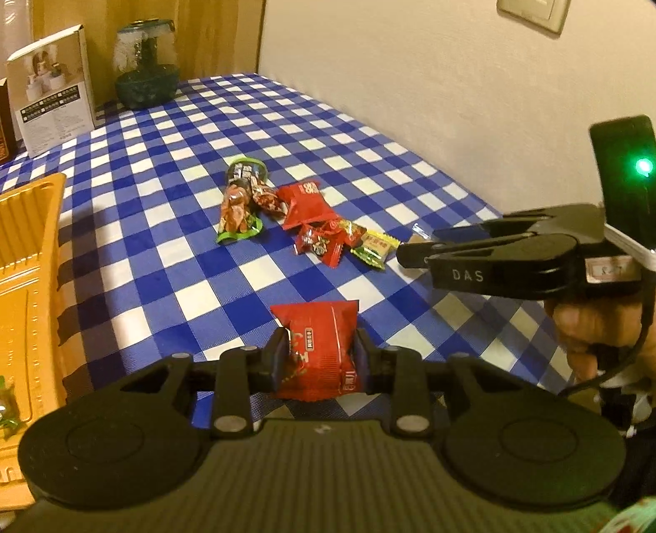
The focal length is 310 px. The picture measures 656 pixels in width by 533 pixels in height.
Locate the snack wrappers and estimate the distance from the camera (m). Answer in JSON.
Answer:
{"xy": [318, 239], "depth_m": 0.250}

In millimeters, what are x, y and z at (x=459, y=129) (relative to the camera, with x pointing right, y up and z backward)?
(178, 183, -364)

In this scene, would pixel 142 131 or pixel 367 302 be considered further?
pixel 142 131

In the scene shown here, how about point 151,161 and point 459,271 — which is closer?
point 459,271

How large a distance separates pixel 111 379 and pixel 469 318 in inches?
10.79

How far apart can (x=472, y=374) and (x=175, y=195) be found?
308 mm

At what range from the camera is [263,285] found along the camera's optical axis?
0.764ft

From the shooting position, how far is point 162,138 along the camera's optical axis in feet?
1.215

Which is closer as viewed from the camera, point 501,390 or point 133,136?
point 501,390

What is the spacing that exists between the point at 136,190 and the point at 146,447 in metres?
0.320

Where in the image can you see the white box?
(55, 89)

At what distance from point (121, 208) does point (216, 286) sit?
0.500 feet

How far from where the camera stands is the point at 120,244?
235 millimetres

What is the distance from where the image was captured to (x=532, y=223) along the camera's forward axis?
0.185 meters

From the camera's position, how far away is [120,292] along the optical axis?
0.668 ft

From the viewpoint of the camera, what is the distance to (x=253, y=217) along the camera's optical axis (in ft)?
0.838

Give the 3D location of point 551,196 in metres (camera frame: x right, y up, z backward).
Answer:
(0.272, 0.083, -0.299)

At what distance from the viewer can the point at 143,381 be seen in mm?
75

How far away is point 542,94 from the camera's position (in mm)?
253
